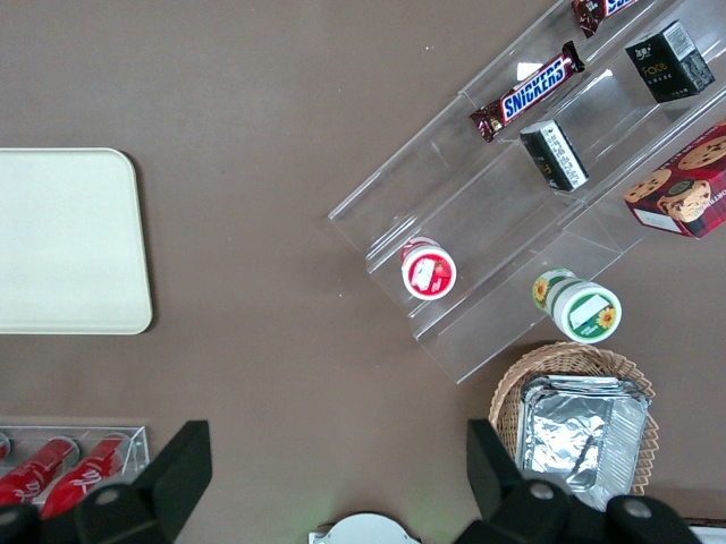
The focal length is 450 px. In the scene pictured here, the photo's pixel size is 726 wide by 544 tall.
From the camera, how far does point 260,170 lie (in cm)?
57.6

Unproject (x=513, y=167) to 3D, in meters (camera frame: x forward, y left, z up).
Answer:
(0.570, -0.181, 0.129)

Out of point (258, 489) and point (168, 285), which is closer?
point (168, 285)

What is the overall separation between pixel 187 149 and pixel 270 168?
10.7 cm

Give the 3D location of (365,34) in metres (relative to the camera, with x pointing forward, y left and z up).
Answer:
(0.533, 0.005, 0.277)

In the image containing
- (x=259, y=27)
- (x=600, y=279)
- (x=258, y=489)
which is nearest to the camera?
(x=259, y=27)

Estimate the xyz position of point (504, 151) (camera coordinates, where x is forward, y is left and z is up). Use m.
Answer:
(0.560, -0.167, 0.146)

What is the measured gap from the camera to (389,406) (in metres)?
0.66

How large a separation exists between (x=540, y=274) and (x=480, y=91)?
23.4cm

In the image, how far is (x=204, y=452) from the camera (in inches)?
5.31

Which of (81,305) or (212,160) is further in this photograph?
(81,305)

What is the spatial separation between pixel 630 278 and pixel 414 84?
381mm

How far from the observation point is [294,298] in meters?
0.62

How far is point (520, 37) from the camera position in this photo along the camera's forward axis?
0.53m

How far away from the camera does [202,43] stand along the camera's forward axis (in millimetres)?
541

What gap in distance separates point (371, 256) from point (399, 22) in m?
0.28

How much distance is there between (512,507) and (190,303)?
599mm

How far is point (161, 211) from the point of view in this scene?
595 mm

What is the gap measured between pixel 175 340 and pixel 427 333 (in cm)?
35.5

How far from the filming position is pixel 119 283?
0.62m

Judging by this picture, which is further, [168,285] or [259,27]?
[168,285]

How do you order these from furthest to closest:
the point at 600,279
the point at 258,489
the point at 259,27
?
1. the point at 258,489
2. the point at 600,279
3. the point at 259,27

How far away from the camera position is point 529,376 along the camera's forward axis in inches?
24.31
